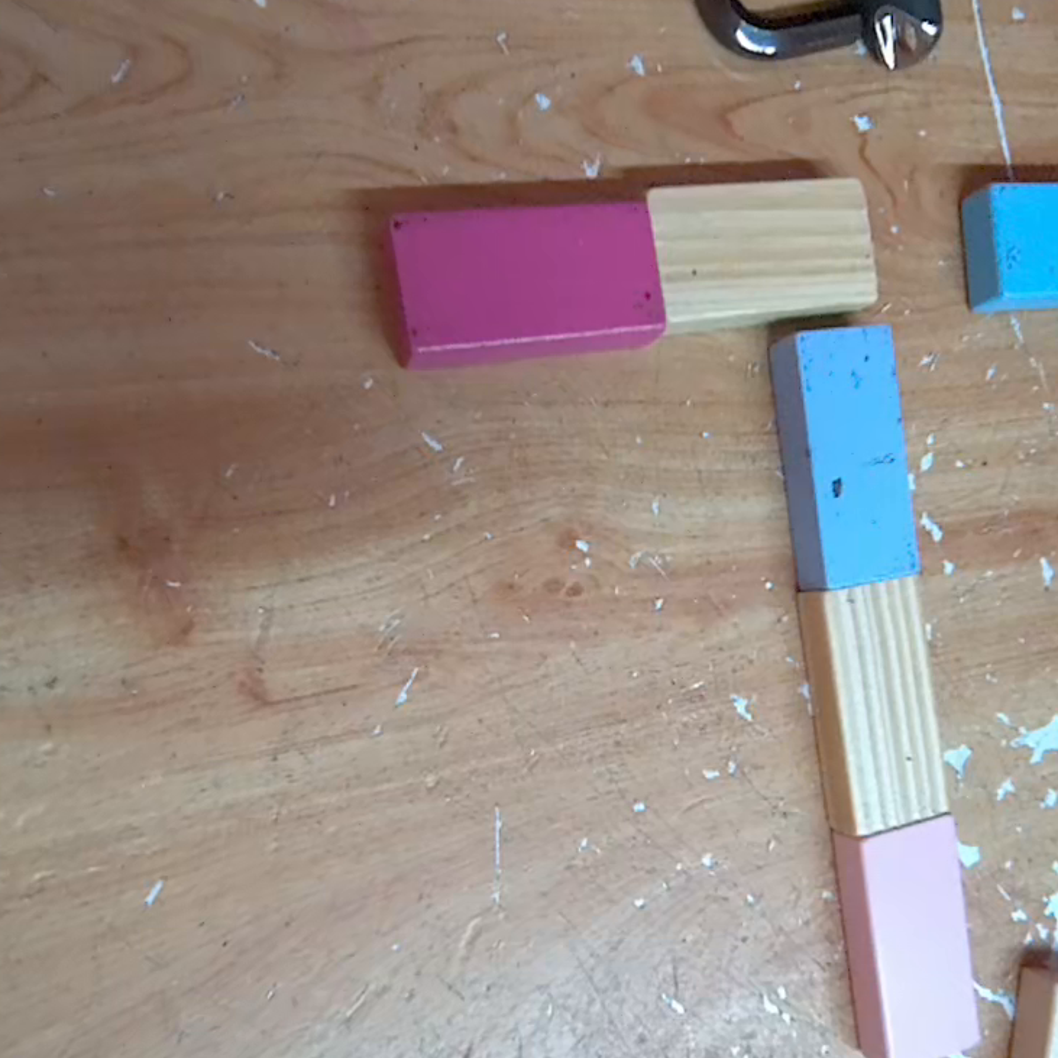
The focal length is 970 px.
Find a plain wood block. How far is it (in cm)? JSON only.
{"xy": [869, 652], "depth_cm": 24.8}
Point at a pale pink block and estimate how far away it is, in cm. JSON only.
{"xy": [898, 874], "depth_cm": 25.2}
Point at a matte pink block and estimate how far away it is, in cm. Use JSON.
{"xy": [521, 282], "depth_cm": 21.6}
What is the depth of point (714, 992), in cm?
25.1
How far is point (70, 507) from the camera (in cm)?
19.9
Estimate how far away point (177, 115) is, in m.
0.204
